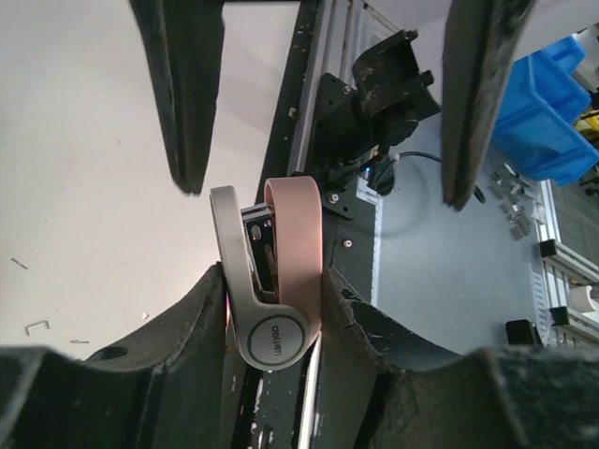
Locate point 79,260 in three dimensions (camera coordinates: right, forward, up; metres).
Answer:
(-0.168, 0.298, -0.027)

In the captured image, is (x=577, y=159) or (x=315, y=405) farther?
(x=577, y=159)

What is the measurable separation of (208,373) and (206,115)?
7.6 centimetres

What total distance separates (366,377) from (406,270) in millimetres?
458

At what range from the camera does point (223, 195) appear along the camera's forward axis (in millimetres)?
129

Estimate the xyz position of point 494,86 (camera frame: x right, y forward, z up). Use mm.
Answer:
(46, 97, 33)

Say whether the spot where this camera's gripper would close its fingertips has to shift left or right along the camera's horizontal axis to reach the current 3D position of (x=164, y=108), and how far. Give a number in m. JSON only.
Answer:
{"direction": "left", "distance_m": 0.027}

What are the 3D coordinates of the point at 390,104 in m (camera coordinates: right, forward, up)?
(0.086, 0.387, 0.114)

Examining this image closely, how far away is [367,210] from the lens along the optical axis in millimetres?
496

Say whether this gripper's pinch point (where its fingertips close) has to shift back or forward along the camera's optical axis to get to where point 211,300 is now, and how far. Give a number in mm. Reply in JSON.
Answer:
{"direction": "back", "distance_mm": 43}

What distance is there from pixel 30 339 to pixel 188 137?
0.787 ft

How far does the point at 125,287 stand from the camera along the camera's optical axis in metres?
0.31

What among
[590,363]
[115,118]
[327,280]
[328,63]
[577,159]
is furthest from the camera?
[577,159]

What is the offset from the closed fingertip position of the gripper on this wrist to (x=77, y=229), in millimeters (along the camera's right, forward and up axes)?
(-164, 156, 15)

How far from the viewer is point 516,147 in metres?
0.74

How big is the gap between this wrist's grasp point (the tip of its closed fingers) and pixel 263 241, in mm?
19

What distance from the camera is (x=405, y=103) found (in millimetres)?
393

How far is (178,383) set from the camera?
6.6 cm

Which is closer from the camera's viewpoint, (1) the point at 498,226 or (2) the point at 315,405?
(2) the point at 315,405

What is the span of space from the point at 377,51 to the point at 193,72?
12.68 inches

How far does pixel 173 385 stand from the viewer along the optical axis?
0.06 m

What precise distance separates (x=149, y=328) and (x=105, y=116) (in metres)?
0.32

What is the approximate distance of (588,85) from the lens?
48.69 inches

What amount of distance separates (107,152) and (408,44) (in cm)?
28.9

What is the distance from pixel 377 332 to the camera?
0.09 m

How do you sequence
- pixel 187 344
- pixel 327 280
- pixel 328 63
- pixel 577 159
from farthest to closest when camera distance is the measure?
pixel 577 159, pixel 328 63, pixel 327 280, pixel 187 344

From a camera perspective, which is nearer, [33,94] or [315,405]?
[33,94]
